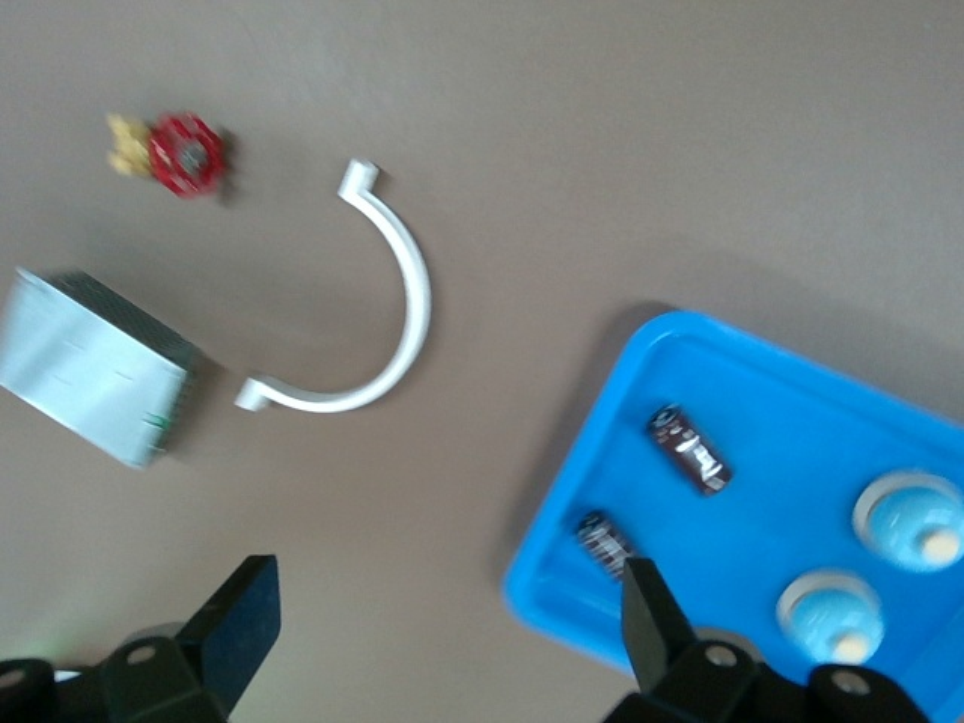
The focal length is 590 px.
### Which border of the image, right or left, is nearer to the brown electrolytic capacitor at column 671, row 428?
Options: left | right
right

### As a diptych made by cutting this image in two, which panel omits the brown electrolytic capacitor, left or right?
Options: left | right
left

